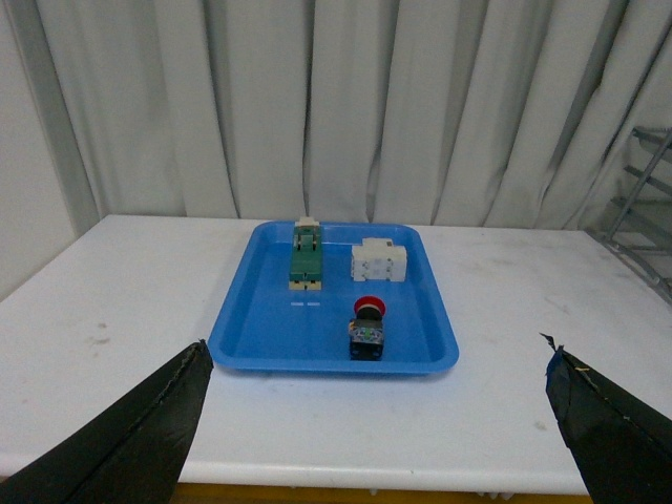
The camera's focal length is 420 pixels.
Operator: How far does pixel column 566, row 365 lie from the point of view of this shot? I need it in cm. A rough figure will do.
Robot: ~9 cm
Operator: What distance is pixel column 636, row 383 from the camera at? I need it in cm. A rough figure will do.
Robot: ~45 cm
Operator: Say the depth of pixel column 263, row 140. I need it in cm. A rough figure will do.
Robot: ~66 cm
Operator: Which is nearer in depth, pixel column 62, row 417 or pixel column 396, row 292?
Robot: pixel column 62, row 417
